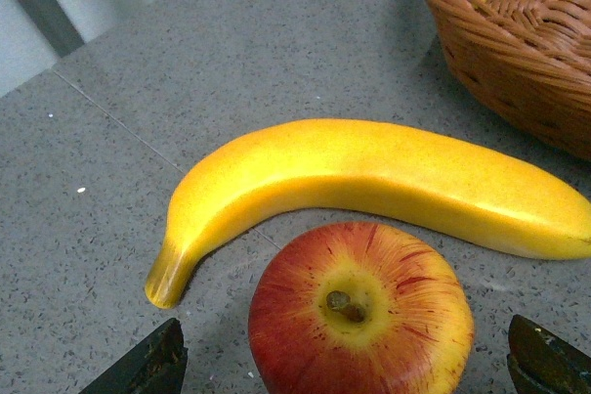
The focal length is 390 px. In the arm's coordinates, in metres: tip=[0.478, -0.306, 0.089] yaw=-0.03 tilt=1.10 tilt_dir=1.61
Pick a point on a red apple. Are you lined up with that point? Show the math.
Red apple: pixel (362, 328)
Where the gripper would land if lowered straight down: (337, 328)
Gap right in the picture ≈ 0.007 m
Gap up in the picture ≈ 0.000 m
Picture right, in the arm's axes = (cos(yaw), sin(yaw)) = (cos(-0.03), sin(-0.03)) = (1.000, -0.030)
Picture up, in the arm's axes = (-sin(yaw), cos(yaw)) = (0.030, 1.000)
Move = gap right × picture right + gap up × picture up = 0.007 × (1.000, -0.030) + 0.000 × (0.030, 1.000) = (0.007, 0.000) m
Target = tip + move = (0.478, -0.306) + (0.007, 0.000) = (0.485, -0.306) m
Length of the move = √(0.007² + 0.000²) = 0.007 m
Lined up (within 0.02 m)? 0.007 < 0.02, so yes
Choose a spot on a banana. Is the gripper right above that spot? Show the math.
Banana: pixel (380, 181)
Where the gripper would land if lowered straight down: (337, 328)
Gap right in the picture ≈ 0.021 m
Gap up in the picture ≈ 0.074 m
Picture right, in the arm's axes = (cos(yaw), sin(yaw)) = (cos(-0.03), sin(-0.03)) = (1.000, -0.030)
Picture up, in the arm's axes = (-sin(yaw), cos(yaw)) = (0.030, 1.000)
Move = gap right × picture right + gap up × picture up = 0.021 × (1.000, -0.030) + 0.074 × (0.030, 1.000) = (0.023, 0.073) m
Target = tip + move = (0.478, -0.306) + (0.023, 0.073) = (0.501, -0.233) m
Length of the move = √(0.023² + 0.073²) = 0.077 m
Lined up (within 0.02 m)? 0.077 ≥ 0.02, so no
